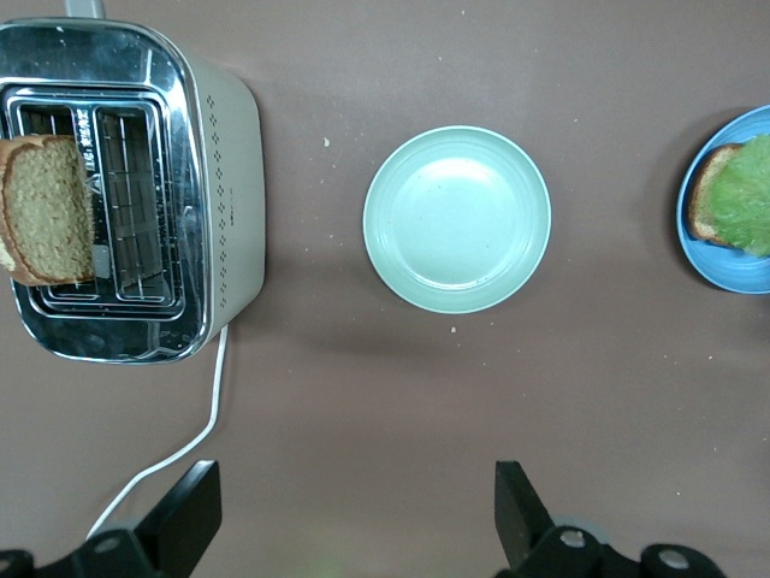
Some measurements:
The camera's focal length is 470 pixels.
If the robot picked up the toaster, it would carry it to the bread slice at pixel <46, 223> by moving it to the left in the frame.
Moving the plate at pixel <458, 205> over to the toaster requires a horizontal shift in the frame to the left.
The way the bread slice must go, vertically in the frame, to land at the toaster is up.
